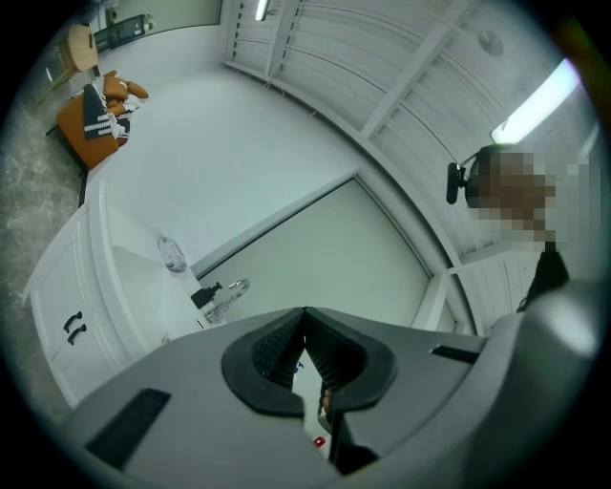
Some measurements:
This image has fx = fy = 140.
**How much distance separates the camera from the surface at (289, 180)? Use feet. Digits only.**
3.3

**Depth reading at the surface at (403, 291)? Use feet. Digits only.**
4.0

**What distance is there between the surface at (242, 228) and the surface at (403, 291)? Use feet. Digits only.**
5.0

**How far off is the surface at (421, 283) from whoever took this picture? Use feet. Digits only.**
4.4

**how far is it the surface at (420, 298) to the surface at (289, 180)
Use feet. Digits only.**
5.8

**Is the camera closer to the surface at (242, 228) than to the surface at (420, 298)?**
yep

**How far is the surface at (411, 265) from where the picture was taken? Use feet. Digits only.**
4.5

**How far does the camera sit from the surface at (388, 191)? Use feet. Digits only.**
4.6

